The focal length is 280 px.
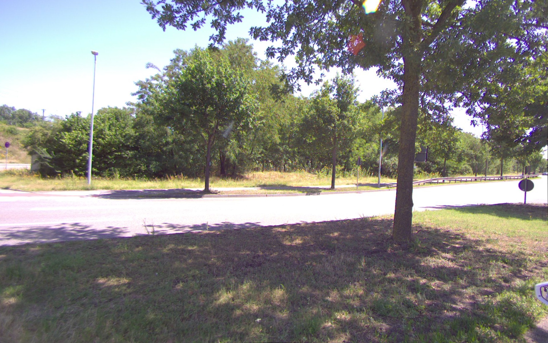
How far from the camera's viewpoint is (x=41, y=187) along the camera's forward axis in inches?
684

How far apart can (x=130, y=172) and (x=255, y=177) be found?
10772mm

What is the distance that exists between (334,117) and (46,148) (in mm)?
23116

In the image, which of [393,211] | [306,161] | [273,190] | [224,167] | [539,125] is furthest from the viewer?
[306,161]

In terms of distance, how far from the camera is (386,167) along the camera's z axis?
4262 cm

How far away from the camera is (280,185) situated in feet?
79.3

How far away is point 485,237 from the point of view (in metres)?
6.06

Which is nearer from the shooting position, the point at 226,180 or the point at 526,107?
the point at 526,107

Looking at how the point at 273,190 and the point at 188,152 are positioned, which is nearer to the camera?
the point at 273,190

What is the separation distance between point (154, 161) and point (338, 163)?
77.0ft

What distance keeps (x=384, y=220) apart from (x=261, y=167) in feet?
98.4

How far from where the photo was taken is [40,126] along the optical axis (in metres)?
23.2

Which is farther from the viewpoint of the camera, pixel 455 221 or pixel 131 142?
pixel 131 142

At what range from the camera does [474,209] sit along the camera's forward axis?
36.8ft

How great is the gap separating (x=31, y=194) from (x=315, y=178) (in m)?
22.6

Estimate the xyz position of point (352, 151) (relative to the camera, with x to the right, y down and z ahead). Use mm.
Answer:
(10310, -2799, 37956)

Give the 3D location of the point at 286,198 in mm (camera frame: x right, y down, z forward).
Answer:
(595, 1355, 16160)

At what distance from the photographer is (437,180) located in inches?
1483

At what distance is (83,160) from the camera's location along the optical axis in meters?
22.4

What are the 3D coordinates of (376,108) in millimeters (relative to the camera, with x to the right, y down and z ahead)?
(2484, -1544, 6957)

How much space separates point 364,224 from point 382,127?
3.14 m

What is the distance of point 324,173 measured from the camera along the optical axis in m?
36.7

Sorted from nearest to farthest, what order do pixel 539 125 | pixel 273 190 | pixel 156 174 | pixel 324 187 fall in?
1. pixel 539 125
2. pixel 273 190
3. pixel 324 187
4. pixel 156 174
